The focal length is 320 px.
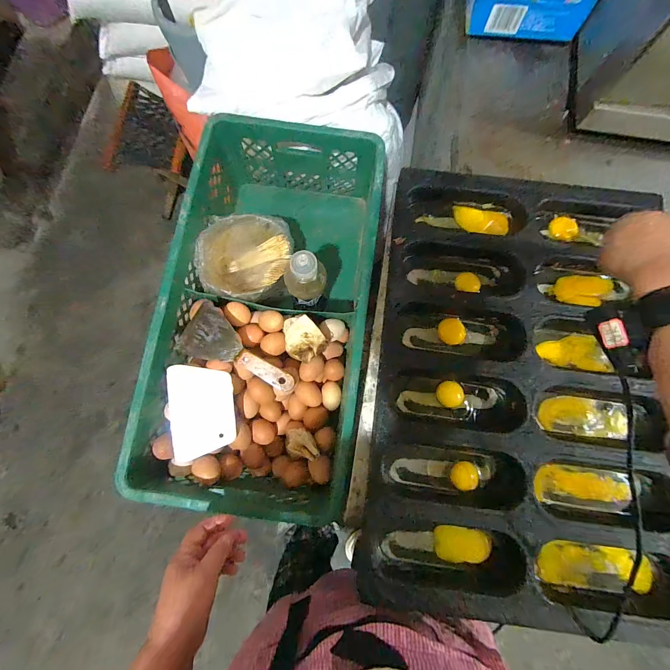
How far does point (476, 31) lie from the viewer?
0.611 metres

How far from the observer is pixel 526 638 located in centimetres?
101.3

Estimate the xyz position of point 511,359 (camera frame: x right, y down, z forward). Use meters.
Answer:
(0.247, 0.034, 0.448)

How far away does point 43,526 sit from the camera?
108.5 centimetres

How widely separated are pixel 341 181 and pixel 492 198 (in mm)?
332

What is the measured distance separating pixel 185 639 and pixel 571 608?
1.436ft

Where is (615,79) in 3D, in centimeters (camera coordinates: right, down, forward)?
(47.3, -43.1, 54.1)

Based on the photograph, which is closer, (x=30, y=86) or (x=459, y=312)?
(x=459, y=312)

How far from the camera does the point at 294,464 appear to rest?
563 millimetres

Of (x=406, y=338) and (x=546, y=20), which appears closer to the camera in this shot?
(x=406, y=338)

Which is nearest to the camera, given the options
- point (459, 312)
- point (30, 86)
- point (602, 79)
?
point (459, 312)

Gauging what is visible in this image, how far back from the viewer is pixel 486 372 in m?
0.457

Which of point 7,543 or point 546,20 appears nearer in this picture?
point 546,20

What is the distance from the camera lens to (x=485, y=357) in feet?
1.516

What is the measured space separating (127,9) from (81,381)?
4.182 feet

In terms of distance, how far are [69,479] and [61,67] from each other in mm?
1756

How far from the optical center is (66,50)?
141.4 cm

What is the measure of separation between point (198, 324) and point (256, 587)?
1017 millimetres

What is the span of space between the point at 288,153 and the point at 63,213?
4.784 feet

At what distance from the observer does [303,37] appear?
0.608 meters

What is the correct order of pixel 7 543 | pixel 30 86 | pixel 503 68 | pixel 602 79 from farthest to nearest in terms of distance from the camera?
pixel 30 86 → pixel 7 543 → pixel 503 68 → pixel 602 79

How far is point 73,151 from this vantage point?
153.2 centimetres

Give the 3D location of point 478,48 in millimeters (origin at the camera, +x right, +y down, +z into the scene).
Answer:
(283, -567, 633)
